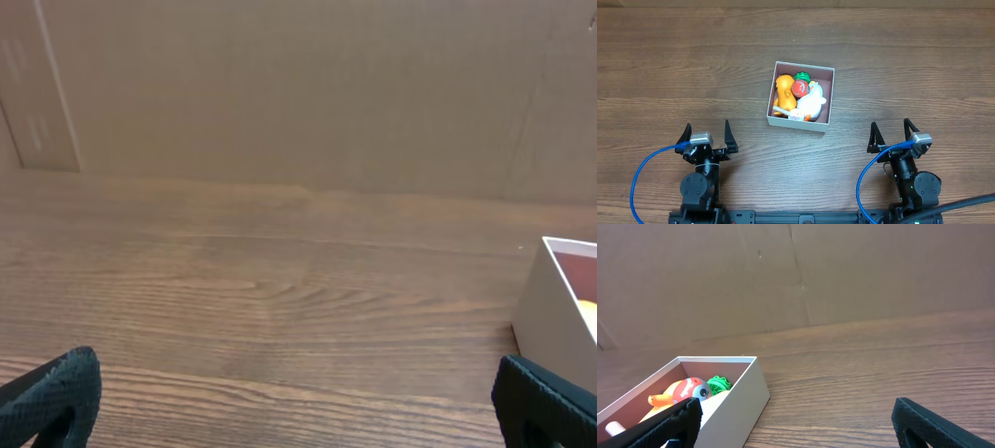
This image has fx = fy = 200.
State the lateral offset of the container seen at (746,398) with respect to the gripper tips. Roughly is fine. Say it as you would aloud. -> seven centimetres to the left
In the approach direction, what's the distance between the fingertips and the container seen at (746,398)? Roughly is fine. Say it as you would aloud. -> sixteen centimetres
